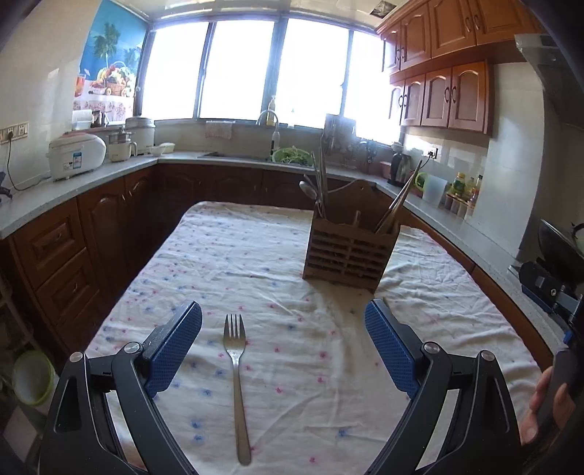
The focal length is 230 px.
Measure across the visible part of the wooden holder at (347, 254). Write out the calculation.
Physical size ≈ 18.9 cm
Edge pixels: (343, 284), (365, 181)
Size in the image = sqrt((365 - 343)^2 + (284 - 181)^2) = 105 px
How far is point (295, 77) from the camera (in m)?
1.644
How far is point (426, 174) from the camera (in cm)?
100.3
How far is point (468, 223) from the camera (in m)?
0.830
